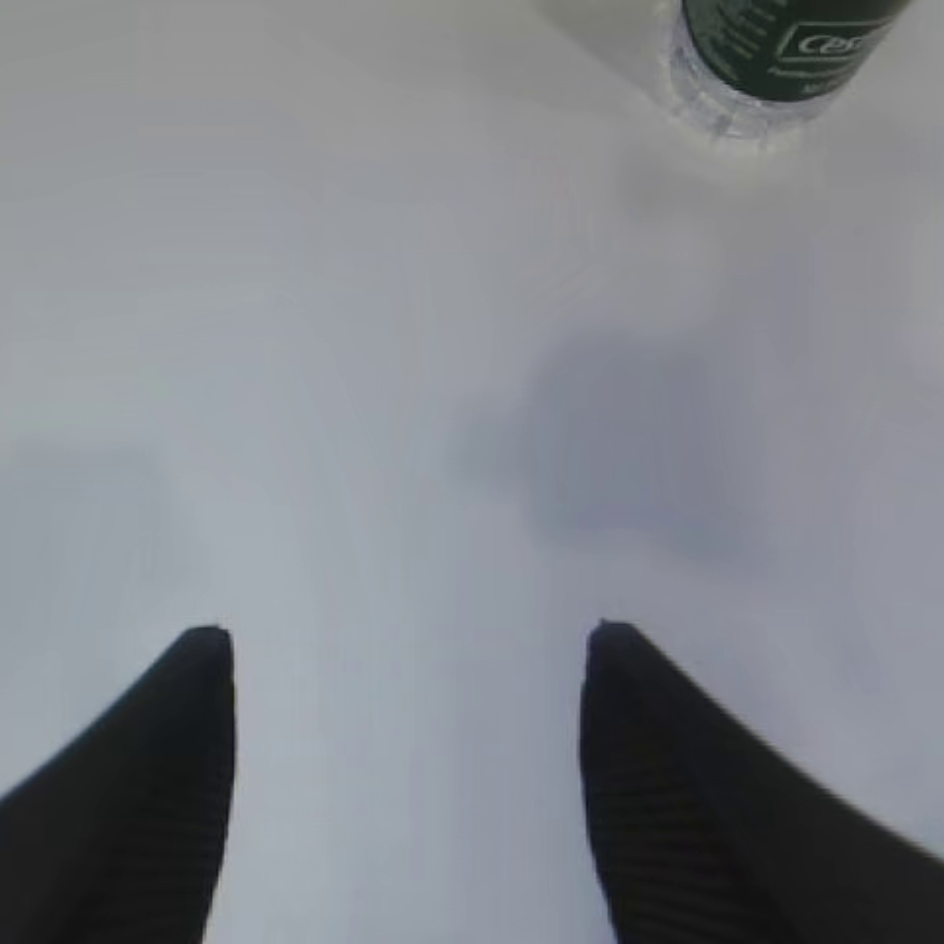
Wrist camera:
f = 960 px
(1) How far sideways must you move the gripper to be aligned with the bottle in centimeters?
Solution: 10.7 to the right
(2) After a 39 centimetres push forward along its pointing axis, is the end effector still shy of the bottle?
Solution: Nope
